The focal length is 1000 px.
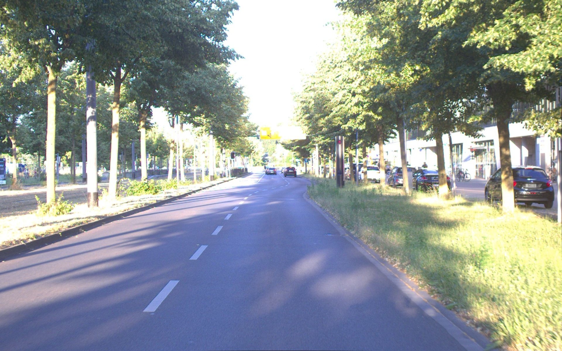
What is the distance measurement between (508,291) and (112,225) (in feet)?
48.8

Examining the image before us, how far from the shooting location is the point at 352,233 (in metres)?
22.4

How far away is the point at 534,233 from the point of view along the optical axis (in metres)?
20.4

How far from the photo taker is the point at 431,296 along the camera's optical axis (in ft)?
38.6

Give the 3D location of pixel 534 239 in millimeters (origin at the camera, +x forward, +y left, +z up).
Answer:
(18477, -4708, -1241)

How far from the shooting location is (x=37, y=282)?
41.8ft

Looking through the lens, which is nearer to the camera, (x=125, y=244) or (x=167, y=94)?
(x=125, y=244)

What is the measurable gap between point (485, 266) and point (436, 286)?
0.97m

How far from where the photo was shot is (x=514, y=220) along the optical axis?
24.7 metres

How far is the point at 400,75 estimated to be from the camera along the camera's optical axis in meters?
24.2

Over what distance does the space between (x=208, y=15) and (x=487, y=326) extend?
26.5 m

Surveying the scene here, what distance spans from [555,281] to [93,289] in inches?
213

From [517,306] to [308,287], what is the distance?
4.09m

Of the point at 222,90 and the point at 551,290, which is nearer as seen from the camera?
the point at 551,290

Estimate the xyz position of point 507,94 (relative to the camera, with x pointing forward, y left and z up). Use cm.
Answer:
(2445, -558, 187)

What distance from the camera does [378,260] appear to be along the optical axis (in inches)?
638

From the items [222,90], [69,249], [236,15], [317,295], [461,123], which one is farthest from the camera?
[222,90]

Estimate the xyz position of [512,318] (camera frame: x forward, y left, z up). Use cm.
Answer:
(848, -197, -123)

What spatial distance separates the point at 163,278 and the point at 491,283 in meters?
4.59

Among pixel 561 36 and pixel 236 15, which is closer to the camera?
pixel 561 36

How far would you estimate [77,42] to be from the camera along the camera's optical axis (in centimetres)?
2644

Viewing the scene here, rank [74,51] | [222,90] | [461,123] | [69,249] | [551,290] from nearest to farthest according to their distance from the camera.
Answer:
[551,290]
[69,249]
[74,51]
[461,123]
[222,90]

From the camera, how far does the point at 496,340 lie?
339 inches
